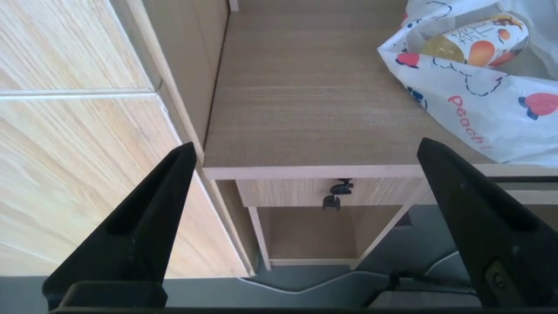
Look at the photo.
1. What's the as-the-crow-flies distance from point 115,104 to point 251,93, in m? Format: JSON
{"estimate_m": 0.185}
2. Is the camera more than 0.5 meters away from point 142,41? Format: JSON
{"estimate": false}
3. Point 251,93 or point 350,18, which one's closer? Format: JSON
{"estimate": "point 251,93"}
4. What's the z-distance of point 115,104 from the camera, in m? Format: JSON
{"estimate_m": 0.255}
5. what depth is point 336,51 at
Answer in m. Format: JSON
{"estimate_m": 0.450}
